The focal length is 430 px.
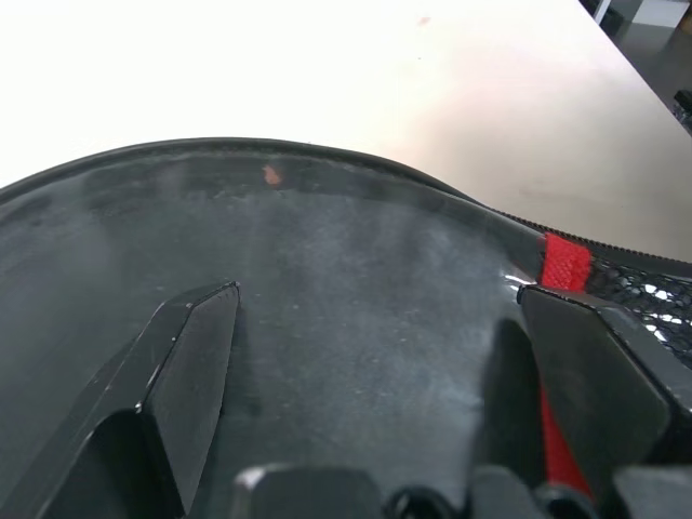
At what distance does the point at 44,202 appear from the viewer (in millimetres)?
117

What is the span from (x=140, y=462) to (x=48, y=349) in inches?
2.12

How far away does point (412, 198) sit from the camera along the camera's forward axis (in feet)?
0.417

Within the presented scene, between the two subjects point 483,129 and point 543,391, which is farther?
point 483,129

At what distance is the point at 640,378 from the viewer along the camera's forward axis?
0.207ft

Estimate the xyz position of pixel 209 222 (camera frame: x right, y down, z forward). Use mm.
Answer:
(-39, -11, 122)

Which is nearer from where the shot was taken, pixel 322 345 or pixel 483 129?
pixel 322 345

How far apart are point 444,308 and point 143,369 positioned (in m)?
0.073

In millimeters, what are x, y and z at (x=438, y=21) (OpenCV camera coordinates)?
(59, -153, 269)

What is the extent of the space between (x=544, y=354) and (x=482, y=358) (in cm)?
1.5

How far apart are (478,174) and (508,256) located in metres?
0.061

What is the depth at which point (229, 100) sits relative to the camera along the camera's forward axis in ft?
0.617

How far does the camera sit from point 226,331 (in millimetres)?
95

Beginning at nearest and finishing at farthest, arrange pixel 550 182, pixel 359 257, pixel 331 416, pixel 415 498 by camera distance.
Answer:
pixel 415 498, pixel 331 416, pixel 359 257, pixel 550 182

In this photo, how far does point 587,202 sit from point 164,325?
156 mm

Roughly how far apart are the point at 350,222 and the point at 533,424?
6.9 centimetres

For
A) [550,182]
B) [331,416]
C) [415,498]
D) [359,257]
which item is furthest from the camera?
[550,182]

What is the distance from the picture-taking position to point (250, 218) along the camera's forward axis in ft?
0.406

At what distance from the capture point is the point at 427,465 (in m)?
0.088

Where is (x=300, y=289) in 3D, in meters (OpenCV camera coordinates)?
(-0.012, 0.007, 0.111)

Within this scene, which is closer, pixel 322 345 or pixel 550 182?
pixel 322 345

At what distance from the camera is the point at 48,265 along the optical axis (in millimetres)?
109

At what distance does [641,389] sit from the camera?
0.206 feet
